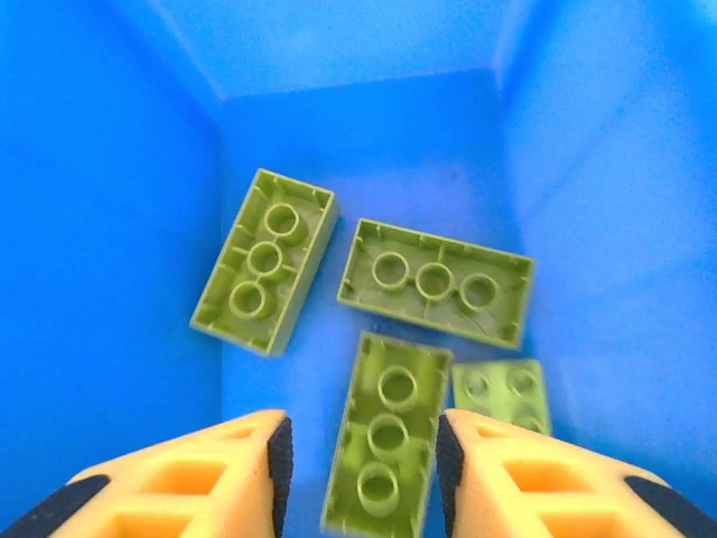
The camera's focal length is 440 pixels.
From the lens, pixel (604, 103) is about 106 millimeters away.
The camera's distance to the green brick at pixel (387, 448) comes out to 146 millimeters.
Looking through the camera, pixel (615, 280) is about 107 millimeters away.
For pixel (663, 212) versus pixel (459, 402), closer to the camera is pixel (663, 212).
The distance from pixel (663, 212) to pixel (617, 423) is 57 millimeters.
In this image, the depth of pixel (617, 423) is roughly 111 millimeters.
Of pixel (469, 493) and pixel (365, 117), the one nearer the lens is pixel (469, 493).
